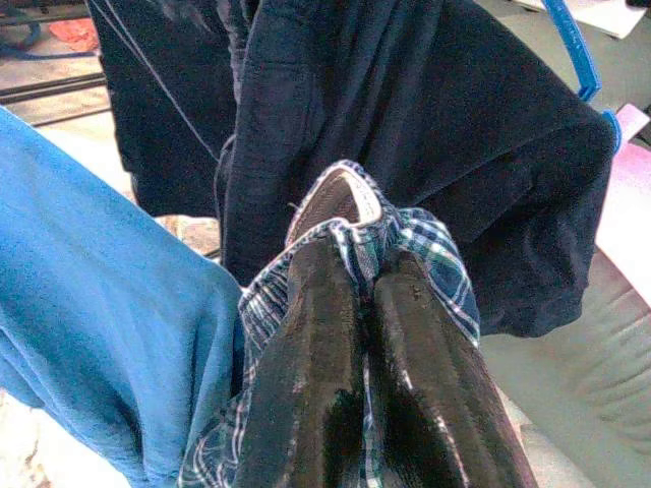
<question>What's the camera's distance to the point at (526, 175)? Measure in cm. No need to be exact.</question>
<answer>23 cm</answer>
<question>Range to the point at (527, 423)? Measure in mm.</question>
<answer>803 mm</answer>
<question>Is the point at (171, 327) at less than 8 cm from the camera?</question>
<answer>no</answer>
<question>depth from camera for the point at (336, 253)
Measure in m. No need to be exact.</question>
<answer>0.08 m</answer>
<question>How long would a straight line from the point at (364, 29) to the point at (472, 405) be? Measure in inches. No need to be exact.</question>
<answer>7 in</answer>
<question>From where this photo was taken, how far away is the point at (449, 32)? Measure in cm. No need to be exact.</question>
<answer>21 cm</answer>
